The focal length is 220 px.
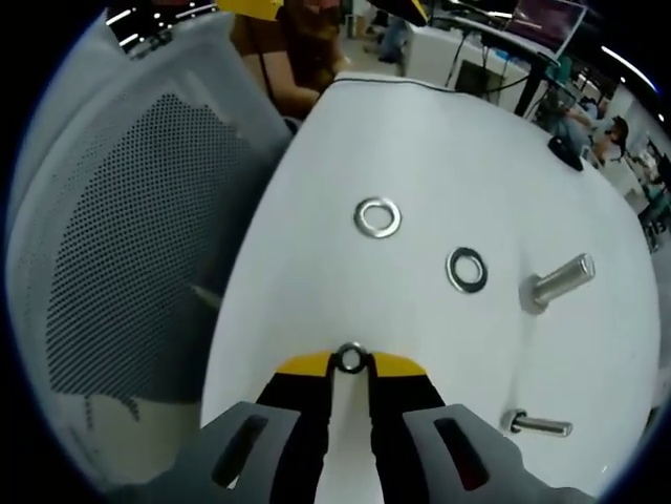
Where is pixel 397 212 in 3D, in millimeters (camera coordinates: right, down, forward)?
(42, -35, 166)

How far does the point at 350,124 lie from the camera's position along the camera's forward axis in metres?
0.223

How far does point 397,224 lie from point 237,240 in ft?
0.466

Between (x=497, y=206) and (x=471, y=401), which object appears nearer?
(x=471, y=401)

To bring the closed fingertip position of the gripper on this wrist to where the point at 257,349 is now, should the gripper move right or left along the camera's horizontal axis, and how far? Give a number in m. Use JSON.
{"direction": "left", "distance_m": 0.058}

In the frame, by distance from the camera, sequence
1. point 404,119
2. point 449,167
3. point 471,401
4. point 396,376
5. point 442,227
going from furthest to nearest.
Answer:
point 404,119, point 449,167, point 442,227, point 471,401, point 396,376

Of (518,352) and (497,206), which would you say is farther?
(497,206)

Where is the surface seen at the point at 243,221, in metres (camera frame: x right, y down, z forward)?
(-0.094, -0.034, 0.195)

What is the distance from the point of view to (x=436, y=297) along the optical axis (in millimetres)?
138

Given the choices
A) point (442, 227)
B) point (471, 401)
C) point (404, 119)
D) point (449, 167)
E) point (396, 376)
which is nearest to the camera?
point (396, 376)

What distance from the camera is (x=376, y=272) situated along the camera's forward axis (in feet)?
0.482

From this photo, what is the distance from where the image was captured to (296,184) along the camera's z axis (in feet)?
0.598

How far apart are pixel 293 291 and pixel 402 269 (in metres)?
0.074

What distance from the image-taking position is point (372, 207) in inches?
6.67

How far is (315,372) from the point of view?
0.283 feet

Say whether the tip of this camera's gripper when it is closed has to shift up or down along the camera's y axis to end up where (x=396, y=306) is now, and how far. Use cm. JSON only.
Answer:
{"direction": "up", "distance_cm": 3.1}

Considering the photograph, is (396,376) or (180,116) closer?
(396,376)

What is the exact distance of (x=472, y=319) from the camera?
13.0 centimetres

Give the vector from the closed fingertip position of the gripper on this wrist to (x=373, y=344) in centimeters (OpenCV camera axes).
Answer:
(1.5, -0.9, 0.1)

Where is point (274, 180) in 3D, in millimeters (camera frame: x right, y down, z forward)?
(-62, -70, 186)

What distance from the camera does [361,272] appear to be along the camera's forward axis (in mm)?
147

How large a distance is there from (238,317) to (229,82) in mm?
199

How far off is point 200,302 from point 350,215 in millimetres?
141

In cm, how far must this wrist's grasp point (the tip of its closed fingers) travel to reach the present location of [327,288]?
4.7

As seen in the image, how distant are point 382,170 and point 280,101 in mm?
399

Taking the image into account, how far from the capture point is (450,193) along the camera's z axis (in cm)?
17.7

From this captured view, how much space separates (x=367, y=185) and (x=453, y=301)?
115mm
